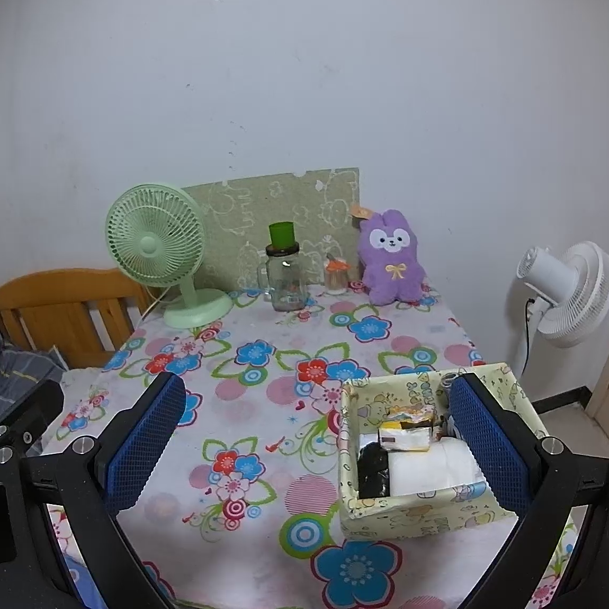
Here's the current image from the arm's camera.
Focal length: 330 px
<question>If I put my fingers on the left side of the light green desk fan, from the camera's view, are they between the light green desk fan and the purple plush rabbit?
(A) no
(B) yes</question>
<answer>A</answer>
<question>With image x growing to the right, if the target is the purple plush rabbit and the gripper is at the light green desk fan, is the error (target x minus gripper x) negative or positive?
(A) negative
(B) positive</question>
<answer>B</answer>
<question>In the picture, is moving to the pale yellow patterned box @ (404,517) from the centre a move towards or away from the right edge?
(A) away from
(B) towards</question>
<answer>B</answer>
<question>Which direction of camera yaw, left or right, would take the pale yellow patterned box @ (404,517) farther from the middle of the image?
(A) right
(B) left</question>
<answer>B</answer>
